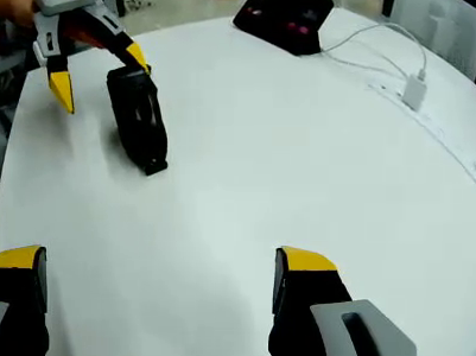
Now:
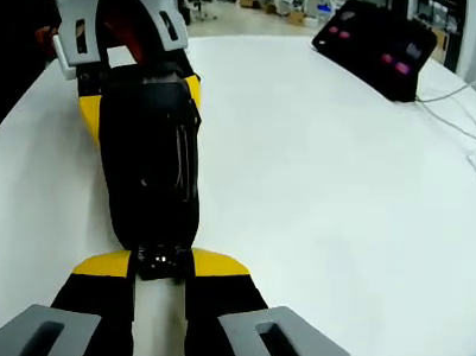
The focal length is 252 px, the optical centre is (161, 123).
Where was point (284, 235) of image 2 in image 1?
[219, 141]
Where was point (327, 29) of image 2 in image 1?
[244, 9]
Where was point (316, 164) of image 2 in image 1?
[234, 104]
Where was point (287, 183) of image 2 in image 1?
[217, 116]
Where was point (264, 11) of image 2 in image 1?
out of view
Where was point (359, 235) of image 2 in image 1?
[265, 135]
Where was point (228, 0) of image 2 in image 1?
out of view
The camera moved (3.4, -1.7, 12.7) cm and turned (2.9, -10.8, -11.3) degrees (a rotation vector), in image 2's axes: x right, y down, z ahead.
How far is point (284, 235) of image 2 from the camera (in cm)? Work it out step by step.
Match in image 1: (219, 141)
Lens distortion: too large to triangulate
Depth ≈ 12.7 cm
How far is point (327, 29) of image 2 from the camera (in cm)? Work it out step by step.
Match in image 1: (244, 9)
Lens distortion: too large to triangulate
Depth ≈ 38.9 cm
